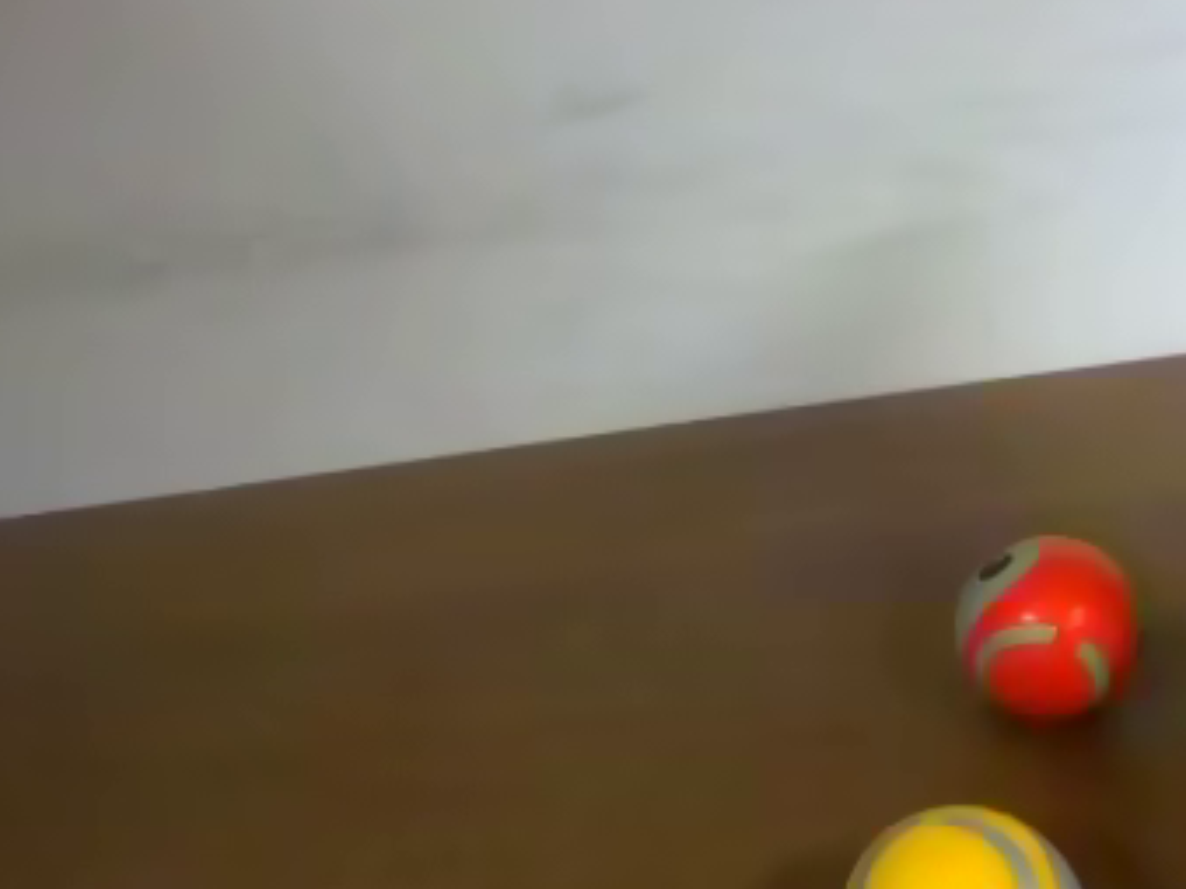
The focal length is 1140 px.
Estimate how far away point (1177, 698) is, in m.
0.379
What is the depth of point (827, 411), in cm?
61.6
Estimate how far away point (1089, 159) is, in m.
0.570
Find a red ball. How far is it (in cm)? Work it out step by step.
Location: (1044, 617)
Edges: (956, 626), (1135, 626)
Size in the image = 1135 − 956 = 179 px
Actual size ≈ 5.5 cm
Distance from the camera = focal length × actual size / size in the image = 1140 × 5.5 / 179 = 35.0 cm
